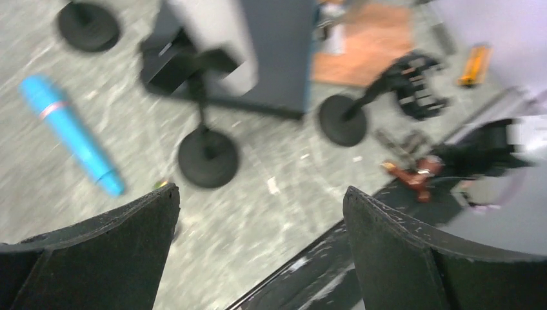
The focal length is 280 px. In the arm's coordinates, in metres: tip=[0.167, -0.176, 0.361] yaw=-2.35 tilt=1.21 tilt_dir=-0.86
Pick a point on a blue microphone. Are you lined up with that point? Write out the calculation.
Blue microphone: pixel (71, 132)
Spot straight below the gripper: (227, 228)
Gap right in the image ≈ -0.254 m
Gap up in the image ≈ 0.139 m
Image right, in the arm's axes = (cos(yaw), sin(yaw)) = (cos(-2.35), sin(-2.35)) = (-0.703, -0.711)
Image up, in the arm's axes = (-sin(yaw), cos(yaw)) = (0.711, -0.703)
Move = gap right × image right + gap up × image up = -0.254 × (-0.703, -0.711) + 0.139 × (0.711, -0.703) = (0.277, 0.083) m
Goal = tip + move = (0.167, -0.176) + (0.277, 0.083) = (0.444, -0.093) m
Length of the move = √(0.277² + 0.083²) = 0.289 m
Lined up (within 0.02 m)? 0.289 ≥ 0.02, so no
